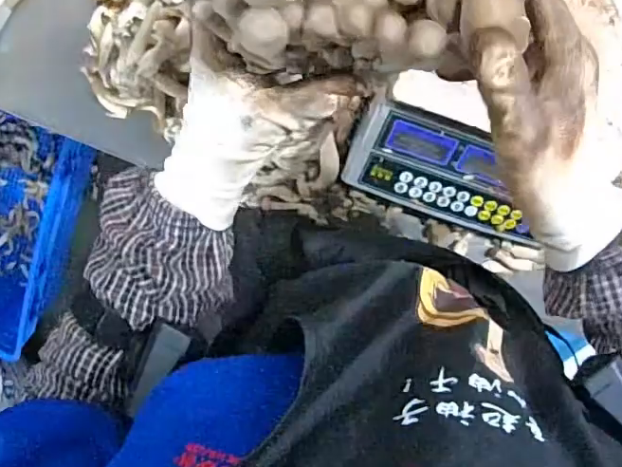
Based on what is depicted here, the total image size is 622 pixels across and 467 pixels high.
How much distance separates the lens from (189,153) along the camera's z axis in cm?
35.0

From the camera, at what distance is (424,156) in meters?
0.55

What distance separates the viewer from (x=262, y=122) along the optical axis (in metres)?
0.32

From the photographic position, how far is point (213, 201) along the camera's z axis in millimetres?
376

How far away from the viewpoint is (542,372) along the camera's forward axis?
348 millimetres

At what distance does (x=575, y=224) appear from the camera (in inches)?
11.19

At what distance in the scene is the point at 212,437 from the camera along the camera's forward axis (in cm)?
26.6

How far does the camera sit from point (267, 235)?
575 millimetres
